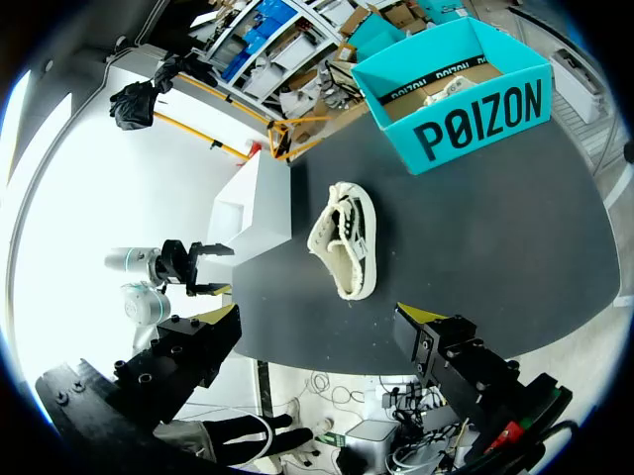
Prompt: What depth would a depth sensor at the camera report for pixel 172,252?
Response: About 0.347 meters.

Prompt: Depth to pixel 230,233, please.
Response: About 0.863 meters.

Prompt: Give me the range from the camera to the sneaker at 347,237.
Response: About 0.379 meters.

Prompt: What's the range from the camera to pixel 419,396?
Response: About 0.690 meters.

